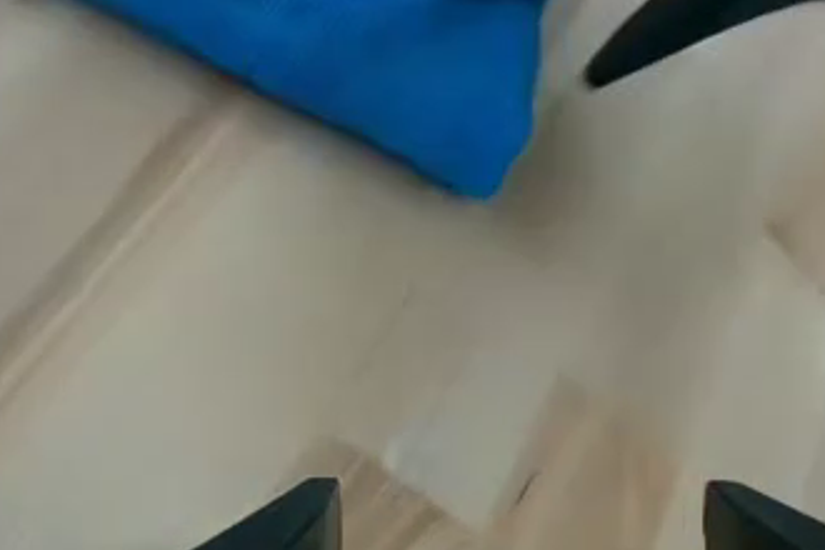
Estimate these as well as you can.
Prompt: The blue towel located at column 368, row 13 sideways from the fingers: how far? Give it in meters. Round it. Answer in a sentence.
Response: For the fingers to line up with the blue towel located at column 368, row 13, the hand should shift 0.03 m left.

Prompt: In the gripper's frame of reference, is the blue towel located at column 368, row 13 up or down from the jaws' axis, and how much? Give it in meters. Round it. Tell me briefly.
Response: It's 0.07 m up in the gripper's frame.

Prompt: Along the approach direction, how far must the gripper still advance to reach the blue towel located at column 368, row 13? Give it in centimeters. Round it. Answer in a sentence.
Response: The forward offset of the blue towel located at column 368, row 13 from the gripper's fingertips along the tool axis is 10 cm.

